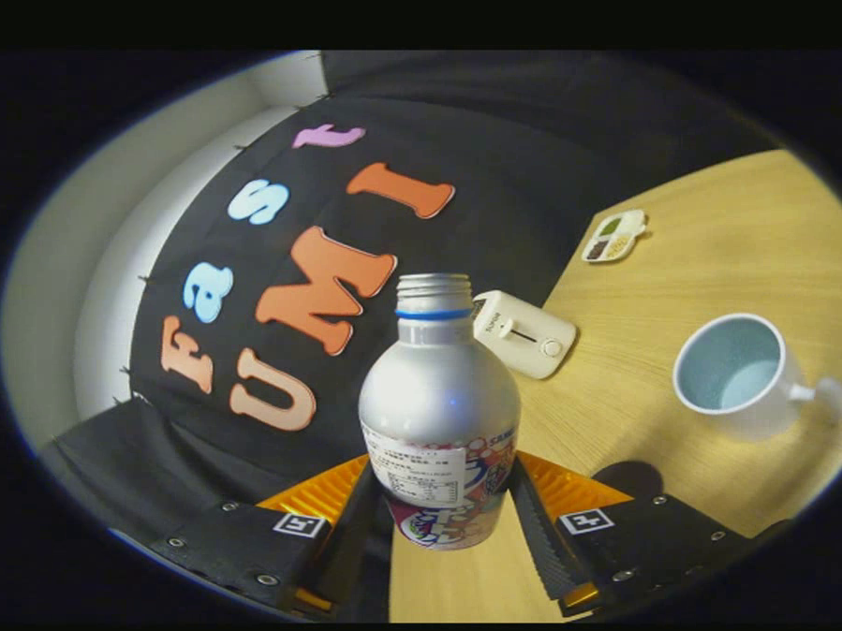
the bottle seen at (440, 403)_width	2.3 inches
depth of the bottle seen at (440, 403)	3.7 inches
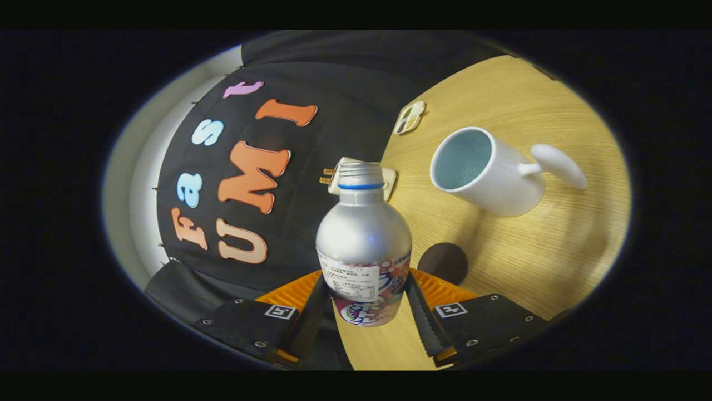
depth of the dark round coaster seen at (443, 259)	9.0 inches
